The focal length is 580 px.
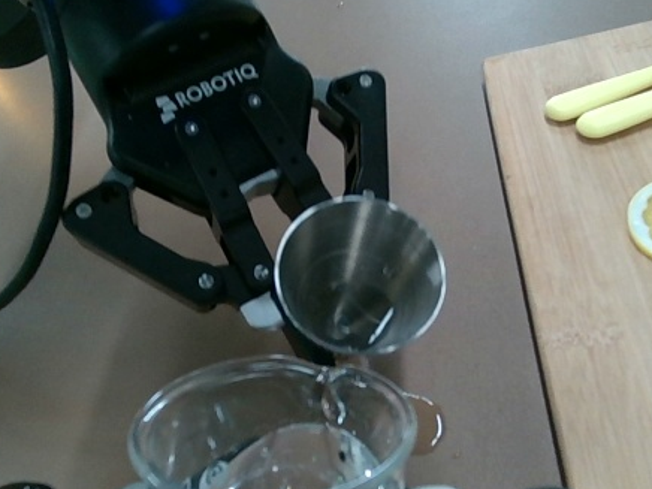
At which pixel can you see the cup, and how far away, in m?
(269, 485), 0.133 m

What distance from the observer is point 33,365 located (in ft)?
1.25

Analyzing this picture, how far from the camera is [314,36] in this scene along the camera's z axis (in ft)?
1.82

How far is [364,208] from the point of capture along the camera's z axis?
177mm

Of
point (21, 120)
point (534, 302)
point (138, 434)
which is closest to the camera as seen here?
point (138, 434)

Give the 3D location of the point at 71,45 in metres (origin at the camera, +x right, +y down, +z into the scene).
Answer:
(-0.089, -0.070, 0.204)

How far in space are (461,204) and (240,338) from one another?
0.16 m

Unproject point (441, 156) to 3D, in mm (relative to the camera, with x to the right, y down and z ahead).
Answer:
(78, -59, 388)

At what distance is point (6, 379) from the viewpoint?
381 millimetres

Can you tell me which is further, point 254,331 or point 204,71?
point 254,331

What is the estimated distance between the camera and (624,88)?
1.107 feet

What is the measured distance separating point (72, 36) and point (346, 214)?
0.12 meters

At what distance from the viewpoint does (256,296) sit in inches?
7.74

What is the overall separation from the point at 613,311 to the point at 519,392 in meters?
0.06

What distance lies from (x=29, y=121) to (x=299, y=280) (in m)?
0.57

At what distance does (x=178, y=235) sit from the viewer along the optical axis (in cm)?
42.3

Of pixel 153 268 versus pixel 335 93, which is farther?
pixel 335 93

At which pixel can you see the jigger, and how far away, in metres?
[358, 278], 0.188 metres

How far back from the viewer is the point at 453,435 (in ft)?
0.86
